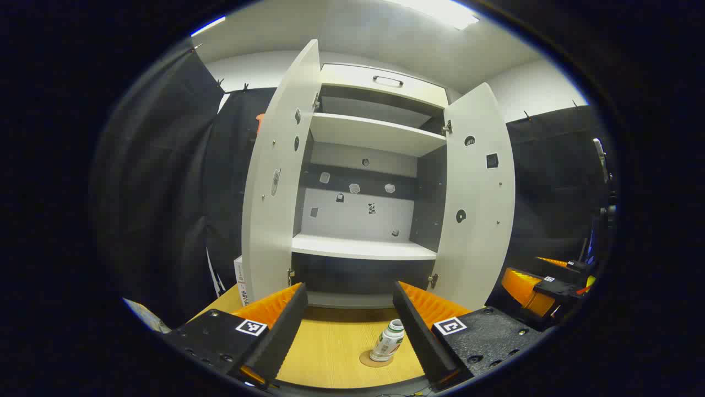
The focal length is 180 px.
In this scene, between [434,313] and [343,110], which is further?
[343,110]

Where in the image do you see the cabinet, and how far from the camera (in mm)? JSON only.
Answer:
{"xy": [363, 248], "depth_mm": 552}

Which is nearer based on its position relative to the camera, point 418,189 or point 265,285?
point 265,285

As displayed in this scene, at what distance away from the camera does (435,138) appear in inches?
20.78

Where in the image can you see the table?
[330,353]

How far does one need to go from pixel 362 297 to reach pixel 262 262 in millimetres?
439

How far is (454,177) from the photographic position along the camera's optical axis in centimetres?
47.2

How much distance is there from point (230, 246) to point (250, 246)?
87.2 centimetres

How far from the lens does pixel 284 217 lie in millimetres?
366

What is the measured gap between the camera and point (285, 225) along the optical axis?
0.378m

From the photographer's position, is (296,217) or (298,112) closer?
(298,112)

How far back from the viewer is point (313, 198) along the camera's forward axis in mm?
741

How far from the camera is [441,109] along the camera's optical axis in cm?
53.5

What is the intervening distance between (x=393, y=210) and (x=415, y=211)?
10.2 cm

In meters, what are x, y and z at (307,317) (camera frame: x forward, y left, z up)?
(0.510, 0.166, -0.494)

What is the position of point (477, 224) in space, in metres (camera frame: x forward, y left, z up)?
(0.355, -0.314, -0.063)

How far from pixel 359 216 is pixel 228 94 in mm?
1393

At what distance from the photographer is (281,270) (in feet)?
1.159

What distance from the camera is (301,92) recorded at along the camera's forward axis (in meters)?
0.307
